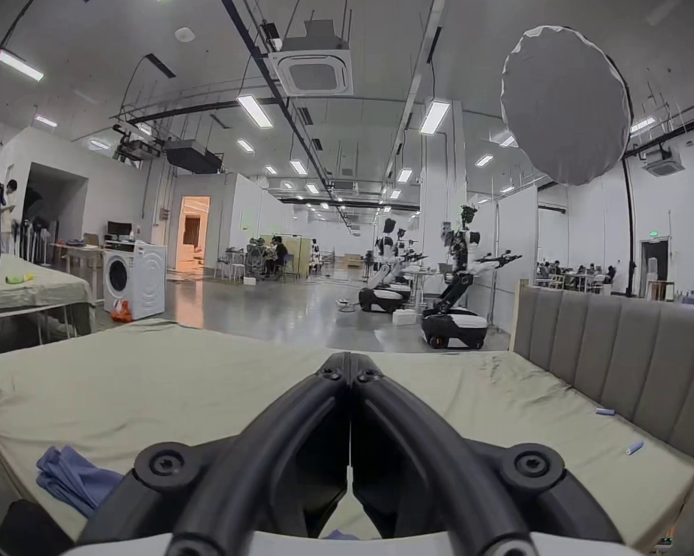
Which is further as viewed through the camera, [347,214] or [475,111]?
[347,214]

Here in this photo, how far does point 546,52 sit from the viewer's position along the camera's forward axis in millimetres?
700

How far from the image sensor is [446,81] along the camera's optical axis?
15.863 feet

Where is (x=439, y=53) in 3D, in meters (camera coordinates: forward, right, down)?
(3.910, 1.935, -4.574)

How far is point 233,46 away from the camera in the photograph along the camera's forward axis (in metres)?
3.808

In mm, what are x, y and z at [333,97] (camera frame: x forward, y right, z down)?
(6050, -379, -4855)

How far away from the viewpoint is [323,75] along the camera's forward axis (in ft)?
9.270

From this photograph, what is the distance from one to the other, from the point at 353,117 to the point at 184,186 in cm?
565.3

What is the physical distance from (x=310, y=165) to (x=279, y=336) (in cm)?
714.8

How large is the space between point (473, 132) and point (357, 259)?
18.032ft

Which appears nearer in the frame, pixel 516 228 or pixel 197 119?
pixel 516 228

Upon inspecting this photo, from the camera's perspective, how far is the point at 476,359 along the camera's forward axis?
3.656 ft

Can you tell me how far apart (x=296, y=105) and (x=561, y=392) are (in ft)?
26.749

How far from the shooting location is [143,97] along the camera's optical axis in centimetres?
498.4

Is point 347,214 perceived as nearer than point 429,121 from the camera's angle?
No

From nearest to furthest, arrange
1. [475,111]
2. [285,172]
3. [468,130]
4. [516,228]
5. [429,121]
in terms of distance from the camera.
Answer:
[516,228]
[429,121]
[475,111]
[468,130]
[285,172]

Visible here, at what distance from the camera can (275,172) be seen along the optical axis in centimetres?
844.4

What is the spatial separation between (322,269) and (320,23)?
6612 mm

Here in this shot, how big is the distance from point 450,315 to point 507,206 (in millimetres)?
1680

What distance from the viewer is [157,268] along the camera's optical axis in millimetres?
2634

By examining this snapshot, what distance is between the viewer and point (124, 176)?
17.482 ft

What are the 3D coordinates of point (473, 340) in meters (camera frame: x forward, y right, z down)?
(2.539, 1.309, 0.676)

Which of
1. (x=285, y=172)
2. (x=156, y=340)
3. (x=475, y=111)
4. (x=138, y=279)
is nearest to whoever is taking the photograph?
(x=156, y=340)
